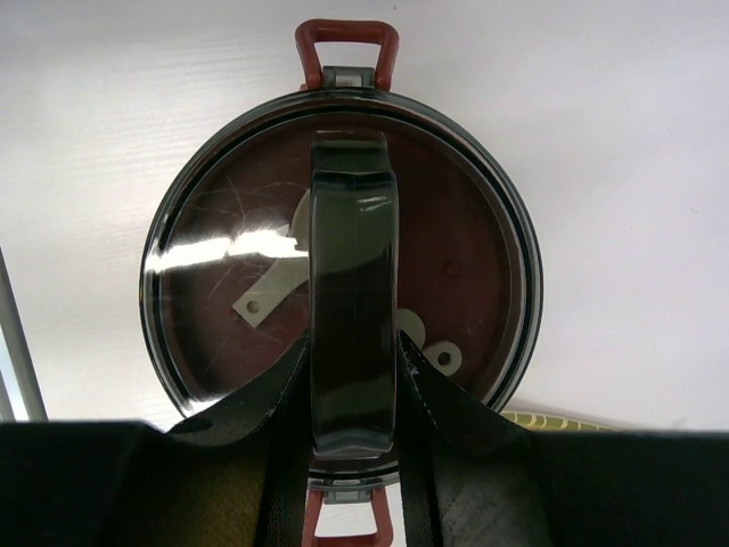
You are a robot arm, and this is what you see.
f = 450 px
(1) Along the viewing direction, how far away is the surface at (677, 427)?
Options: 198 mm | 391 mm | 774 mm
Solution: 391 mm
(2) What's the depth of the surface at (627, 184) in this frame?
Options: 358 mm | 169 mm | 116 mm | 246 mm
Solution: 358 mm
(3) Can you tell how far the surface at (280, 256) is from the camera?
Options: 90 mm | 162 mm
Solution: 162 mm
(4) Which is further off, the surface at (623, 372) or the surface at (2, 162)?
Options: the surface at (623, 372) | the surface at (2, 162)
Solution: the surface at (623, 372)
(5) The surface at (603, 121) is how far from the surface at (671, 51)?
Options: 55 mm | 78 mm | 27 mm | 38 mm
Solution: 78 mm
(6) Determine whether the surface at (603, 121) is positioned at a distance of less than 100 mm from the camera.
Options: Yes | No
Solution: No
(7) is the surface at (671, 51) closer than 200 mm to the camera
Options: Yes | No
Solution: No
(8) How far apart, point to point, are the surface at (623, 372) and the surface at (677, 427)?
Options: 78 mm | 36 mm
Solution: 78 mm
